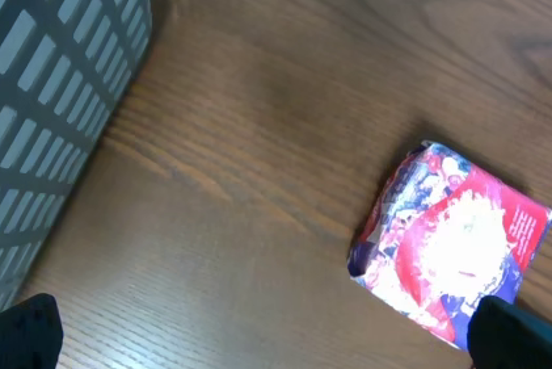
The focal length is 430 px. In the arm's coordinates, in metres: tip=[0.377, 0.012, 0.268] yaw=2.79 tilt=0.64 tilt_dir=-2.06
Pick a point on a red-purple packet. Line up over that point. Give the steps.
Red-purple packet: pixel (449, 242)
Going straight down, the gripper lands at: (228, 264)
Offset right in the picture: about 0.164 m
Offset up in the picture: about 0.020 m
Picture right, in the arm's axes = (cos(yaw), sin(yaw)) = (cos(2.79), sin(2.79)) = (-0.939, 0.344)
Picture up, in the arm's axes = (-sin(yaw), cos(yaw)) = (-0.344, -0.939)
Move = offset right * picture right + offset up * picture up = 0.164 * (-0.939, 0.344) + 0.020 * (-0.344, -0.939) = (-0.161, 0.038) m
Goal = tip + move = (0.377, 0.012) + (-0.161, 0.038) = (0.216, 0.050) m
Length of the move = sqrt((-0.161)^2 + 0.038^2) = 0.165 m
Already lined up (within 0.02 m)? 0.165 >= 0.02, so no
